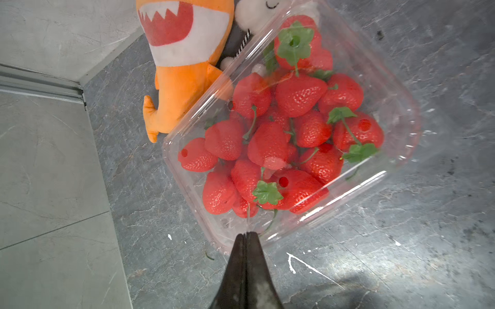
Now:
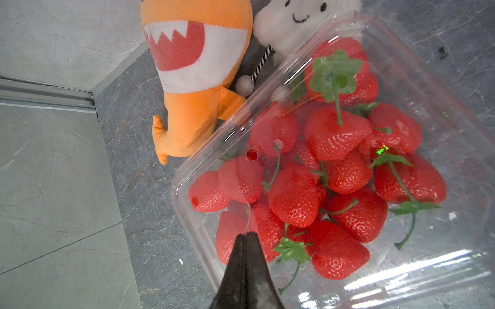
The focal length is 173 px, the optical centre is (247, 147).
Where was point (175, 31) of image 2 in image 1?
[168, 10]
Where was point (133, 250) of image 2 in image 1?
[121, 234]
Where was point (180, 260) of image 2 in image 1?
[169, 236]
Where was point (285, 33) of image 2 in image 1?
[260, 17]
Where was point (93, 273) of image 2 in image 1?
[78, 260]
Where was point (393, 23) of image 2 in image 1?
[345, 12]
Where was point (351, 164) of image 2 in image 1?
[312, 120]
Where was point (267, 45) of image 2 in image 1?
[247, 30]
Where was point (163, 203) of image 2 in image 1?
[153, 182]
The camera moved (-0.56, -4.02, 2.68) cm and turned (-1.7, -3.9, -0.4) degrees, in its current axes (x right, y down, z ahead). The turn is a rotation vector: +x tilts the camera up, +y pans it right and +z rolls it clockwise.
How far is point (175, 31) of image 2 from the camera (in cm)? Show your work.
In image 1: (168, 10)
Lens distortion: small, but non-square pixels can throw off triangulation
Depth by eye ≈ 13.9 cm
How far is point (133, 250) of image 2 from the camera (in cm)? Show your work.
In image 1: (121, 234)
Lens distortion: small, but non-square pixels can throw off triangulation
Depth by eye ≈ 34.3 cm
